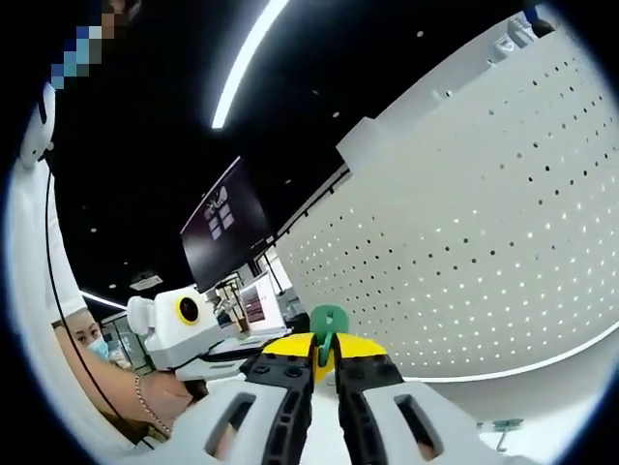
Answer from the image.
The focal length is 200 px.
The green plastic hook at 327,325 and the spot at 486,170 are 209mm apart.
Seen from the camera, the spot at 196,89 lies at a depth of 1376mm.
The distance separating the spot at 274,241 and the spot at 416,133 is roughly 534mm.
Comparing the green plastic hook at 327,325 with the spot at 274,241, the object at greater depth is the spot at 274,241.
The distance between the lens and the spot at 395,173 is 232mm.
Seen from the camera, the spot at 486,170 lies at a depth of 152mm.
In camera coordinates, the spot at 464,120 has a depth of 149mm.
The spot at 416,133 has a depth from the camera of 195mm.
